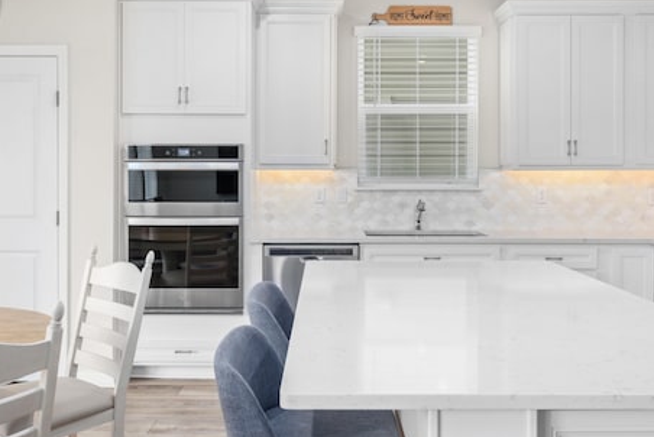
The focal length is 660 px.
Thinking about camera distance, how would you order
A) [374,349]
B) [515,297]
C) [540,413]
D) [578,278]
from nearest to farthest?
[540,413]
[374,349]
[515,297]
[578,278]

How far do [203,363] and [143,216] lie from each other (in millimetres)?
1007

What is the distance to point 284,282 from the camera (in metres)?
4.23

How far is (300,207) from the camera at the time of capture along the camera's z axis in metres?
4.83

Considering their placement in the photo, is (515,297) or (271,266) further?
(271,266)

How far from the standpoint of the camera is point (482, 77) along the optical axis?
4.77 meters

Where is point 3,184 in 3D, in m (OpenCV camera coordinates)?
(-2.03, -0.22, 4.17)

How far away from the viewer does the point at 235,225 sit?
13.8 feet

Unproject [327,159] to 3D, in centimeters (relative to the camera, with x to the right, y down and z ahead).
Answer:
(1, -40, 450)

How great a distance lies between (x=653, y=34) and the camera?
4344 mm

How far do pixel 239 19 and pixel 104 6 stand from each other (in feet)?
2.77

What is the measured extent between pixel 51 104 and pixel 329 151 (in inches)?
70.9

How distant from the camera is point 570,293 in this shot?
7.19ft

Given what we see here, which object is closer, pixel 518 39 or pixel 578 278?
pixel 578 278

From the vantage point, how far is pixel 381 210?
4843mm

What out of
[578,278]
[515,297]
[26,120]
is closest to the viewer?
[515,297]

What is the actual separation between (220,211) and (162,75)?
0.95 metres

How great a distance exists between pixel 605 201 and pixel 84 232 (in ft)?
11.8

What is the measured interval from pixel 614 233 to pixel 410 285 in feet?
9.26

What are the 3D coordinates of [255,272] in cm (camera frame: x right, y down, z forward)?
(-46, 35, 426)

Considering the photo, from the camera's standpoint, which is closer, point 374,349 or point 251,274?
point 374,349

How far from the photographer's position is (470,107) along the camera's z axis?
15.2 feet

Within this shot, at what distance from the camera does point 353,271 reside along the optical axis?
2748mm
